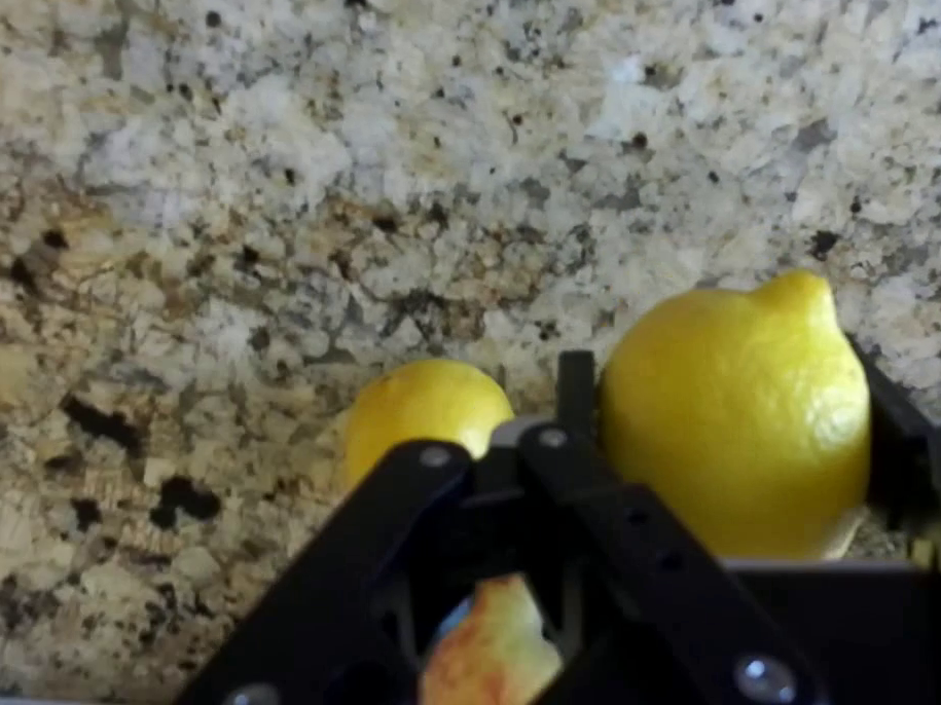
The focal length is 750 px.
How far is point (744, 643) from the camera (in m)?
0.073
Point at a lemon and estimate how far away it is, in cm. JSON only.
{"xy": [434, 400], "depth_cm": 22.9}
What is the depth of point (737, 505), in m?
0.137
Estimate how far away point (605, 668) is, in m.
0.081
